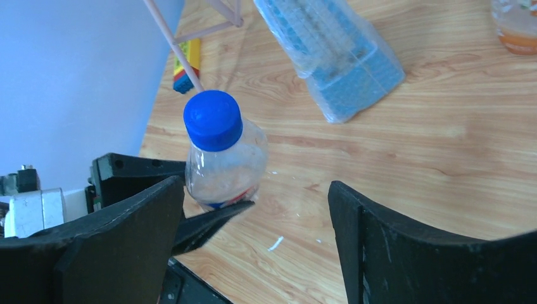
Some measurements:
Would pushing the blue cap at pixel (211, 114) away from the orange bottle at pixel (520, 38) send it rightward in this image? No
If horizontal pixel positions are counted from the image's left edge, is the orange bottle at pixel (520, 38)'s value smaller or larger than the gripper's? Larger
If the blue cap at pixel (211, 114) and the orange bottle at pixel (520, 38) were lined up directly in front of the lens without changing how far each is from it, which would be at least partly hidden, the blue cap at pixel (211, 114) or the orange bottle at pixel (520, 38)? The orange bottle
With focus locked on the blue cap at pixel (211, 114), does the orange bottle at pixel (520, 38) sit in front of the focus or behind the focus? Behind the focus
